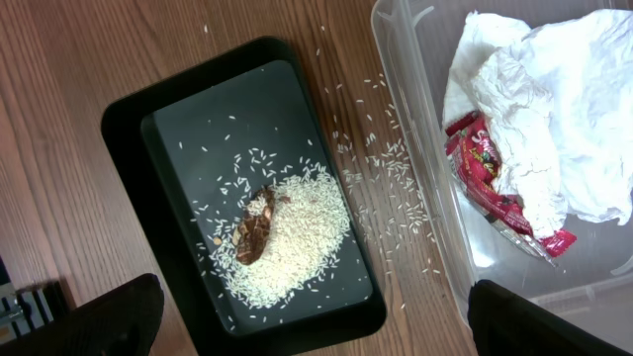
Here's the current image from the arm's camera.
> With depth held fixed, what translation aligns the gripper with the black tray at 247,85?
6.5 cm to the left, 2.0 cm up
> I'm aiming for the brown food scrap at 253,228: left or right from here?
Left
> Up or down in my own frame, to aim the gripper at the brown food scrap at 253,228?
Down
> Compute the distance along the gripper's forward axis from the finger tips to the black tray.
23.3 cm
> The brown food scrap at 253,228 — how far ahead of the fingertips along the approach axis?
17.3 cm
